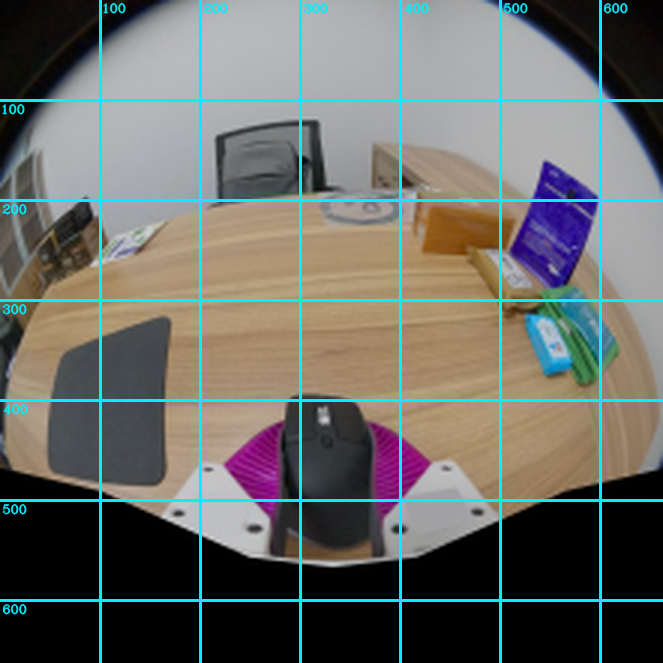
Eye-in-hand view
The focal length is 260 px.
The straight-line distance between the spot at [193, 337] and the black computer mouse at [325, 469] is 22.2 centimeters.
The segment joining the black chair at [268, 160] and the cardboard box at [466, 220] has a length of 75.2 centimeters.
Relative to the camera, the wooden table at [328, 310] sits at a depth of 28.5 centimeters.
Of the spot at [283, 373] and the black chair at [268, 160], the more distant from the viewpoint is the black chair at [268, 160].
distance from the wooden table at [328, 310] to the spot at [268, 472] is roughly 20.7 centimeters
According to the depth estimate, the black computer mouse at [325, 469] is 11.1 centimeters from the camera.
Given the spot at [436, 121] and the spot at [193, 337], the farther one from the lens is the spot at [436, 121].
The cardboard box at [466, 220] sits 31.4 centimeters from the camera.
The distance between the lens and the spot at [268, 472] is 9.7 centimeters.
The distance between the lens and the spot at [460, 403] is 21.0 centimeters.
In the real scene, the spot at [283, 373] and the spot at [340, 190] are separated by 88.6 centimeters, point to point.
